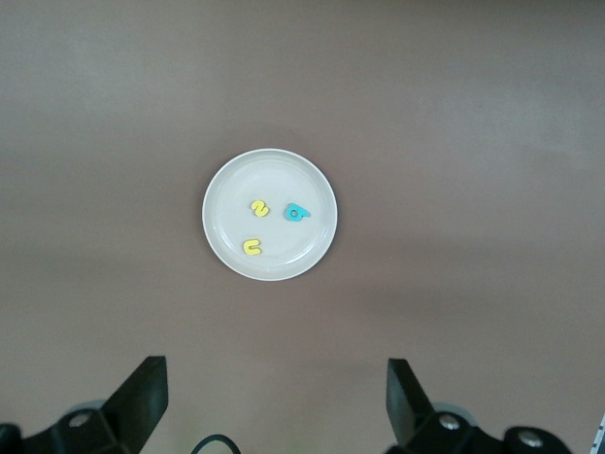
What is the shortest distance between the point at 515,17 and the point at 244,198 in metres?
0.472

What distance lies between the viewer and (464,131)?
22.24 inches

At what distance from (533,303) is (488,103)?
343 millimetres

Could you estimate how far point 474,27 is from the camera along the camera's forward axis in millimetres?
534

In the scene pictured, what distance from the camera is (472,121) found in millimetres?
562

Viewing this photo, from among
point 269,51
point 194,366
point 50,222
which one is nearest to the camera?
point 269,51

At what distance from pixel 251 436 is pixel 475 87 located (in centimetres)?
68.3

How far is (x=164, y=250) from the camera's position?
585 mm

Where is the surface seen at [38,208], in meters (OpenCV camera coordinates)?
(-0.397, -0.028, 0.563)

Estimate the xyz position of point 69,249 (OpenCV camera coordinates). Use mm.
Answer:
(-360, 35, 578)

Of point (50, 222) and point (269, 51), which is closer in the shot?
point (269, 51)

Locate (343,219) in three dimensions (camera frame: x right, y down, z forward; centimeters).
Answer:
(6.3, -1.2, 58.7)

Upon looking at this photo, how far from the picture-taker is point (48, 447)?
0.098 meters

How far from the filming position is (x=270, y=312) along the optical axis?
2.017 feet

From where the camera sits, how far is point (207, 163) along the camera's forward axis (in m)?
0.559

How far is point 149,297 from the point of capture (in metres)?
0.601

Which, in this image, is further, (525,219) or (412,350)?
(412,350)

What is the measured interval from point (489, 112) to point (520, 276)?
0.274m

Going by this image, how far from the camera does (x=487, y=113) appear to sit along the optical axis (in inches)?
22.06

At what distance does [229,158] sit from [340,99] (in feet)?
0.604

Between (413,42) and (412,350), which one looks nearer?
(413,42)

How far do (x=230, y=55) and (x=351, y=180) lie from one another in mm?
248

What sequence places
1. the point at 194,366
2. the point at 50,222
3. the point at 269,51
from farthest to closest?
the point at 194,366
the point at 50,222
the point at 269,51
